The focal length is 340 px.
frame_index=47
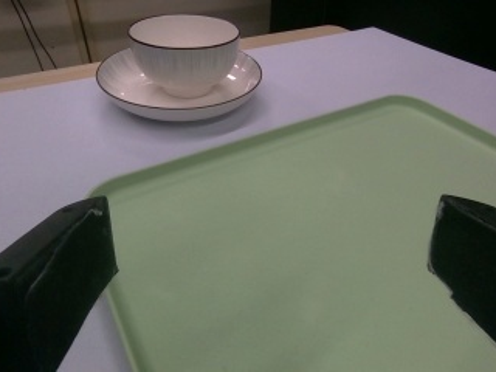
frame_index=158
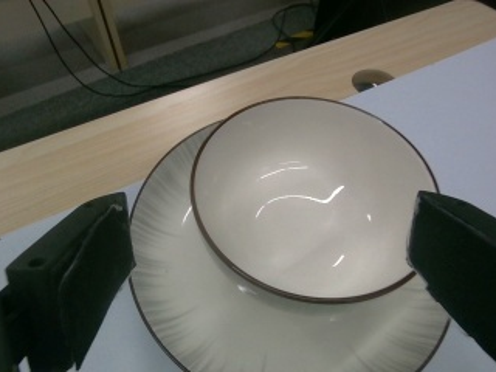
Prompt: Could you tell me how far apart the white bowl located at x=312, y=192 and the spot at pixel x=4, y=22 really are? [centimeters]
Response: 121.8

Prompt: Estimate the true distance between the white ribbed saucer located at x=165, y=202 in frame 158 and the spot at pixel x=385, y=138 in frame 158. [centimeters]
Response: 13.4

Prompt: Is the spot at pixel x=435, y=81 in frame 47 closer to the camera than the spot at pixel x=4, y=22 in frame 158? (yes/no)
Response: yes

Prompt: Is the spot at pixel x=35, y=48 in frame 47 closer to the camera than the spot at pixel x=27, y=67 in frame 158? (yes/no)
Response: yes

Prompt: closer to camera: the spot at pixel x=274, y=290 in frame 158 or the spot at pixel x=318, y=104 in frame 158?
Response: spot at pixel x=274, y=290 in frame 158

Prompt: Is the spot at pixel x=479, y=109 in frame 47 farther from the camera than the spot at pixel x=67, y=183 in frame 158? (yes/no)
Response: yes

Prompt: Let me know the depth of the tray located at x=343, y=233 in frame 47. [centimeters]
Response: 24.6

